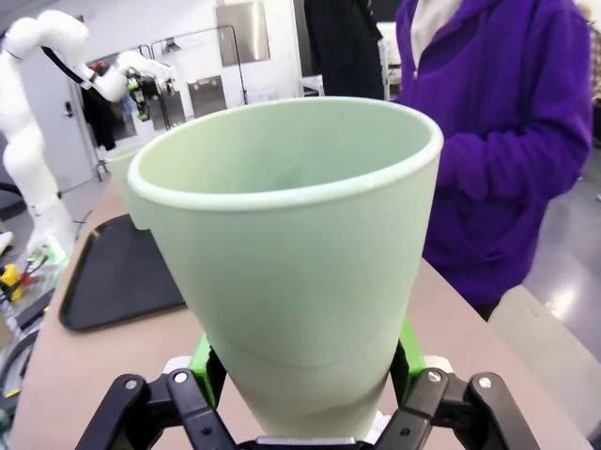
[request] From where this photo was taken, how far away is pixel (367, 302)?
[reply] Maybe 7.4 cm.
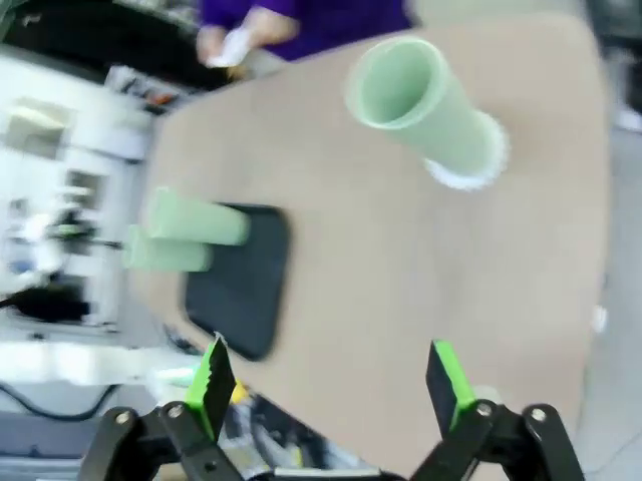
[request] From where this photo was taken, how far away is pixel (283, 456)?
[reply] Maybe 71.5 cm.
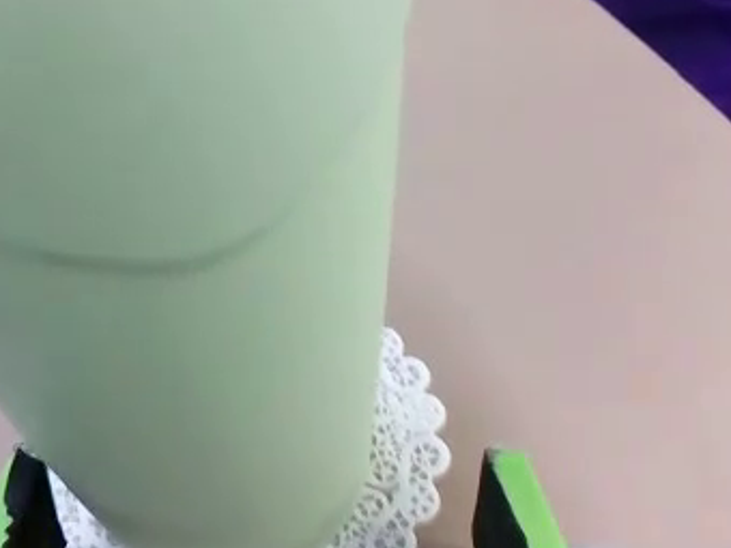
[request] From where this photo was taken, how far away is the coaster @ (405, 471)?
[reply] Maybe 17.5 cm.
